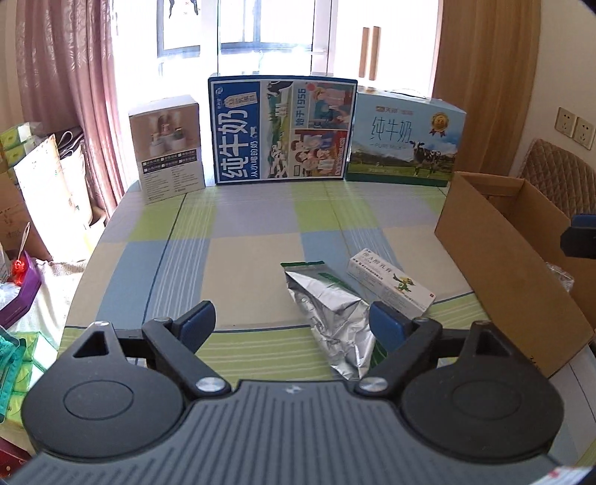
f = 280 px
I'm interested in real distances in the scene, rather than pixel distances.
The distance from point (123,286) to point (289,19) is 199 cm.
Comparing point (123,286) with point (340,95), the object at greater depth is point (340,95).
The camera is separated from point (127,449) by 3 cm.
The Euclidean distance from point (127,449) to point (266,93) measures 52 cm.
